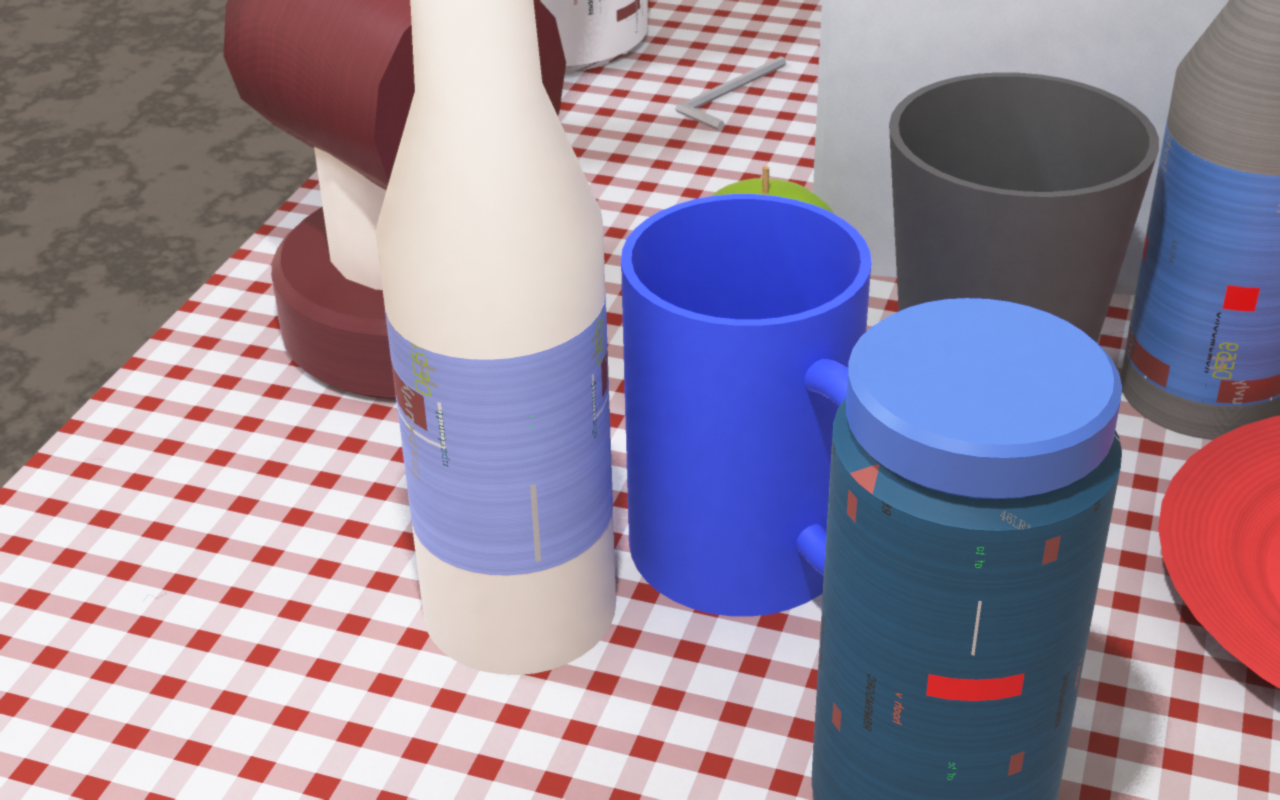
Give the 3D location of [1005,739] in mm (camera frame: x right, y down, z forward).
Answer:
(88, 81, 413)

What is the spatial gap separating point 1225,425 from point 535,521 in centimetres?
26.0

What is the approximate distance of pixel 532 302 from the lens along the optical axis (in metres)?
0.44

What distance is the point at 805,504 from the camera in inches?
20.17

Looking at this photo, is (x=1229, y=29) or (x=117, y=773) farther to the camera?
(x=1229, y=29)

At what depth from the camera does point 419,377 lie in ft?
1.50

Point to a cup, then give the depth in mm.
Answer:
(1012, 228), 525 mm

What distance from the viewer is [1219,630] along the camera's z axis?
0.50 m

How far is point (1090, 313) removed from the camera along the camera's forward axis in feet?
1.83

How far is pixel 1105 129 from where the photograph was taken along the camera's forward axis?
572mm

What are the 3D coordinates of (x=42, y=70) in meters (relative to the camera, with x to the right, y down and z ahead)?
(-1.027, -0.566, 2.964)

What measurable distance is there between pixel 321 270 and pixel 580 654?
0.20m

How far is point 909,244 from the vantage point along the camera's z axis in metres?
0.56

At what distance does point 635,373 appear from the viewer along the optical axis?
503 mm

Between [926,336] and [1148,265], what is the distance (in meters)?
0.22

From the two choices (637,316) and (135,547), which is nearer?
(637,316)

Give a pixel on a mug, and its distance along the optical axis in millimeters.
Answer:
[736, 395], 483 millimeters

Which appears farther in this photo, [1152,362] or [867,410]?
[1152,362]

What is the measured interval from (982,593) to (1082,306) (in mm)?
194
